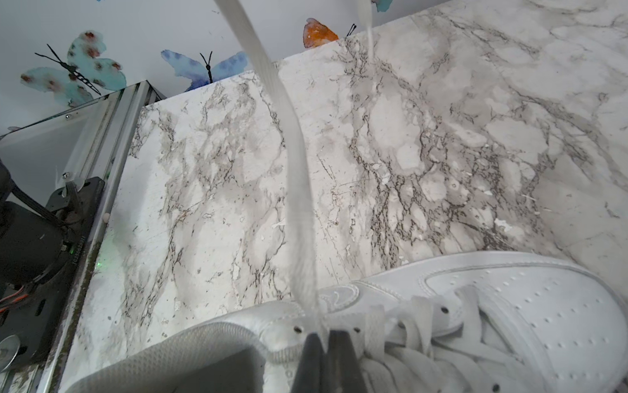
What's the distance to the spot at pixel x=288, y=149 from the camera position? 321 millimetres
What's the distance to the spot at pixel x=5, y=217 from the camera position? 258 millimetres
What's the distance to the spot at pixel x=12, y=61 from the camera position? 428 millimetres
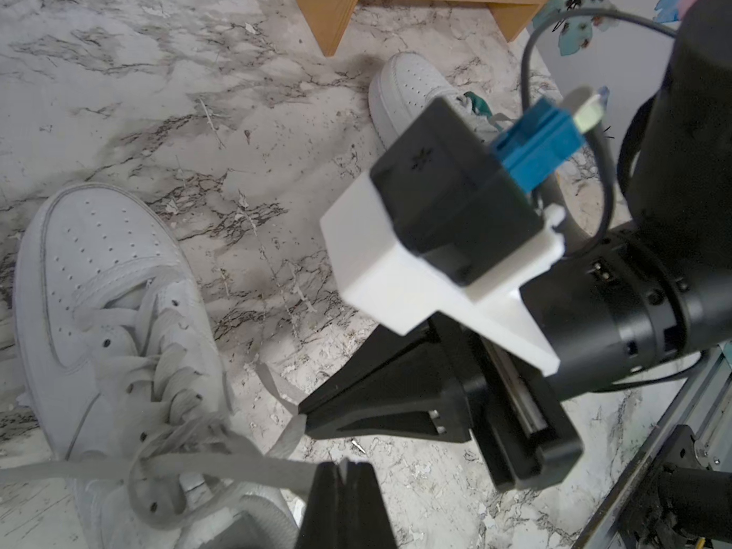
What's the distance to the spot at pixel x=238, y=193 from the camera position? 293 millimetres
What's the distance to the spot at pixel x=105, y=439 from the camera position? 151 millimetres
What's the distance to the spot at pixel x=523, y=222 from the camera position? 86 millimetres
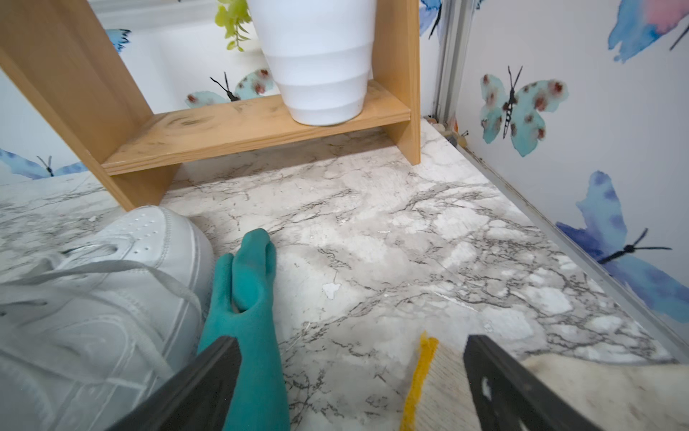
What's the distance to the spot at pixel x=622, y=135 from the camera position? 228 millimetres
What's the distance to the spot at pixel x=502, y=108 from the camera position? 357 millimetres
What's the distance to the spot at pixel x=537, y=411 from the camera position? 61 millimetres
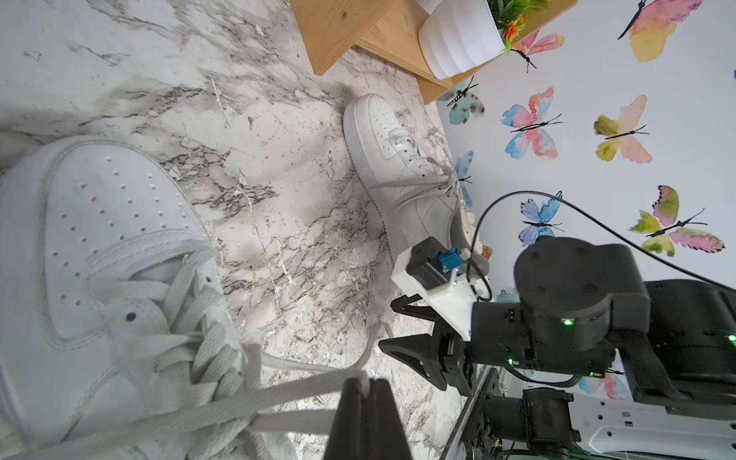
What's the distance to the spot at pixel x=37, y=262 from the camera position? 123 millimetres
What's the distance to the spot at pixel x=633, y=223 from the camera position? 602 millimetres
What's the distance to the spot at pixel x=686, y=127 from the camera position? 542 millimetres
